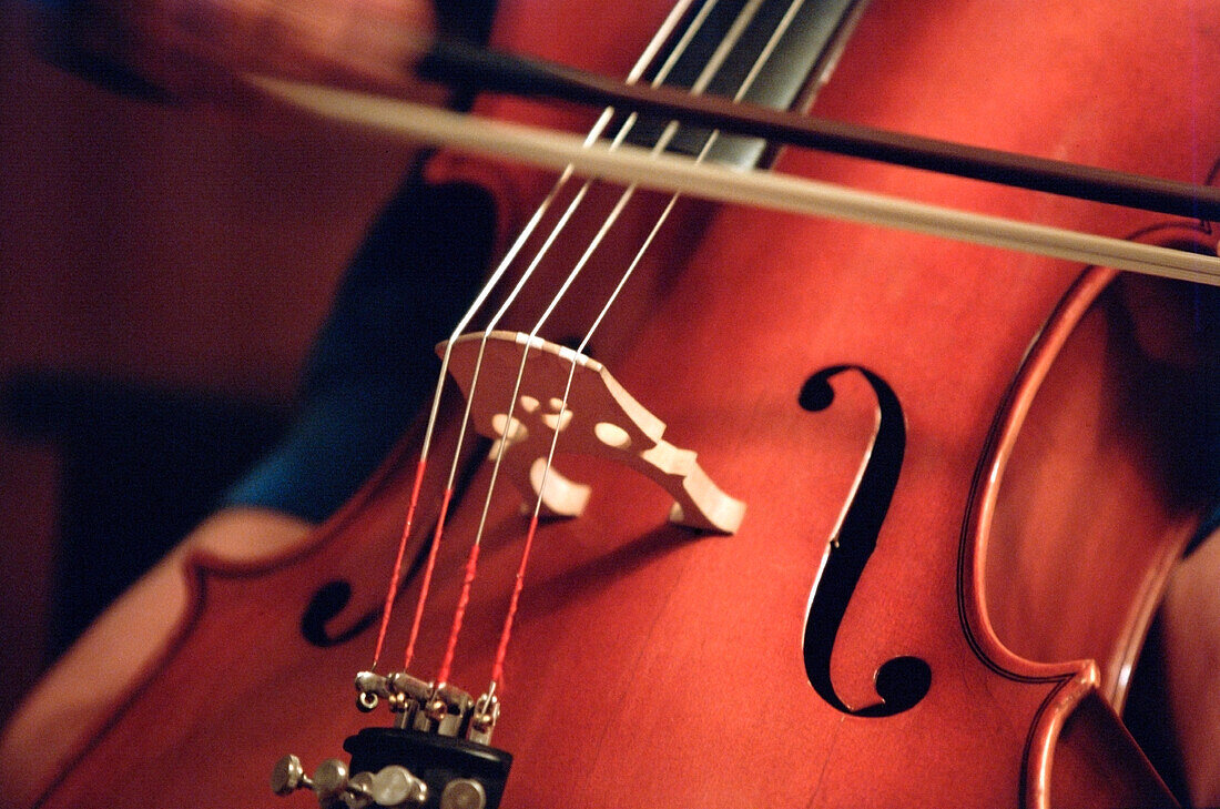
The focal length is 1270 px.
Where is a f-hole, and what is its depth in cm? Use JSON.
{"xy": [856, 553], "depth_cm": 42.3}
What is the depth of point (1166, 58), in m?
0.531
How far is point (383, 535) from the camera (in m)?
0.489
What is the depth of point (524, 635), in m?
0.421
